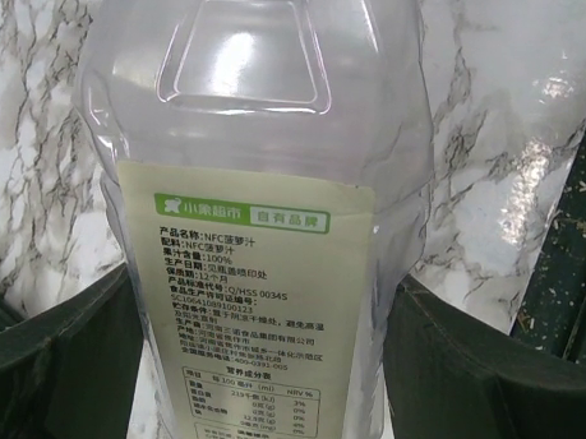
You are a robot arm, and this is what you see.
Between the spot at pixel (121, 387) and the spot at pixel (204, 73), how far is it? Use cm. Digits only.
7.5

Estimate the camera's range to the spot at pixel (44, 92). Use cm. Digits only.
33.8

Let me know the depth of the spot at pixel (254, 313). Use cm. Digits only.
11.4

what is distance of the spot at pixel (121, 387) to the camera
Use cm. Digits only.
11.7

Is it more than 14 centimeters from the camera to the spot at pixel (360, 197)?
No.

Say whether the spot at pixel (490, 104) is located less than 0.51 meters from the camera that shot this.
Yes.

